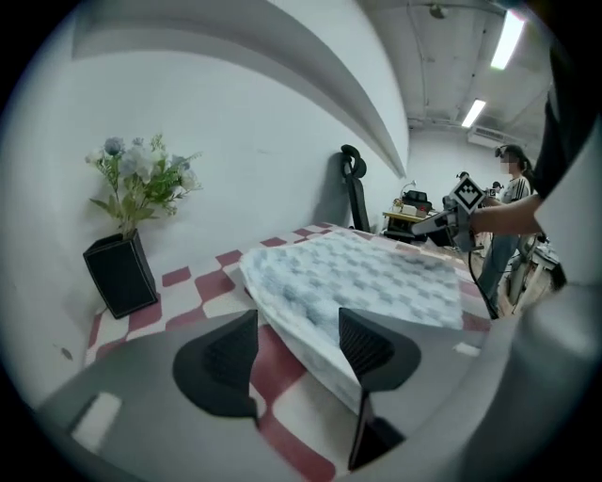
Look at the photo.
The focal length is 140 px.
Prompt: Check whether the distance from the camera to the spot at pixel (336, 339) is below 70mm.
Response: No

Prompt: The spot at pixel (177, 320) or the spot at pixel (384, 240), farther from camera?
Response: The spot at pixel (384, 240)

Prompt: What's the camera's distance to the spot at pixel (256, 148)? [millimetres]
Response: 394mm

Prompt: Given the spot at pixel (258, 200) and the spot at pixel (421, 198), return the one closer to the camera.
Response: The spot at pixel (258, 200)

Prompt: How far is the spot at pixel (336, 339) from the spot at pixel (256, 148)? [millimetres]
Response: 513mm

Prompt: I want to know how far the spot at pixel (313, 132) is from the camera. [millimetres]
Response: 554mm

